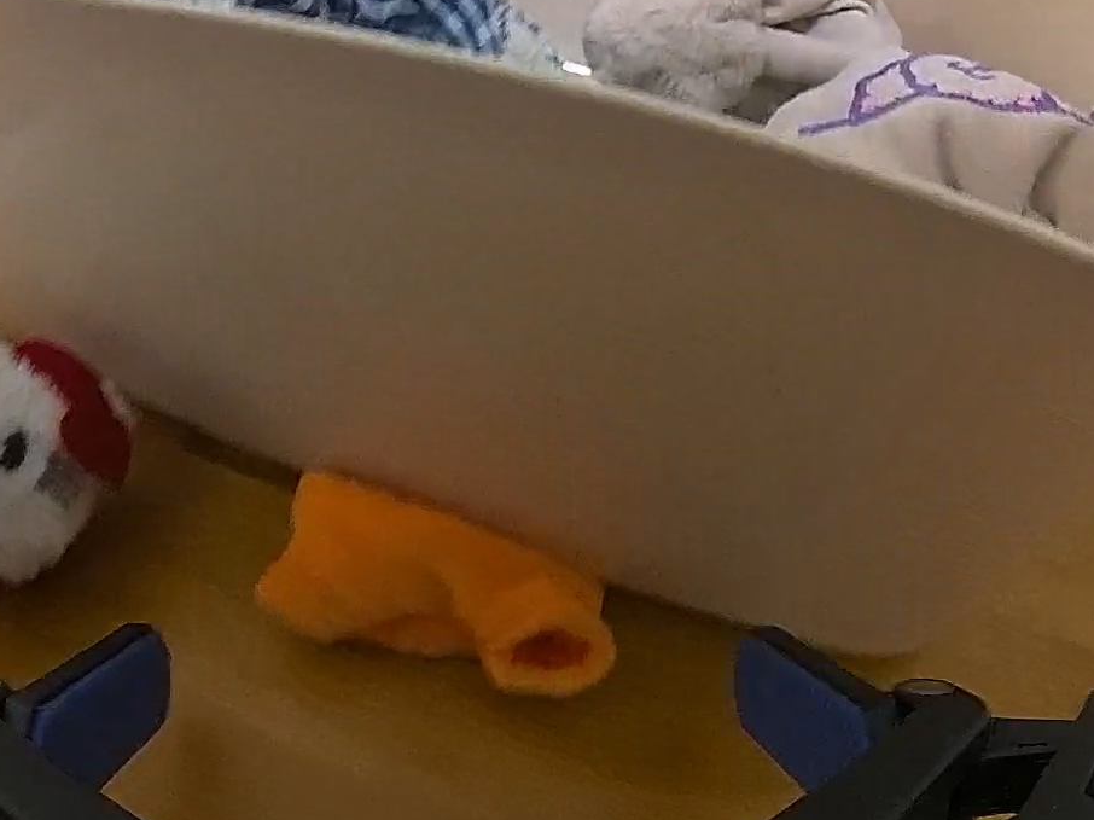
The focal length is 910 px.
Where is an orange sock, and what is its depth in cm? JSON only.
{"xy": [435, 581], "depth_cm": 15.6}
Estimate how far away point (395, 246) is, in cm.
11.1
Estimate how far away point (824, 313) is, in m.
0.094
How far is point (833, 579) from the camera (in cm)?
14.0
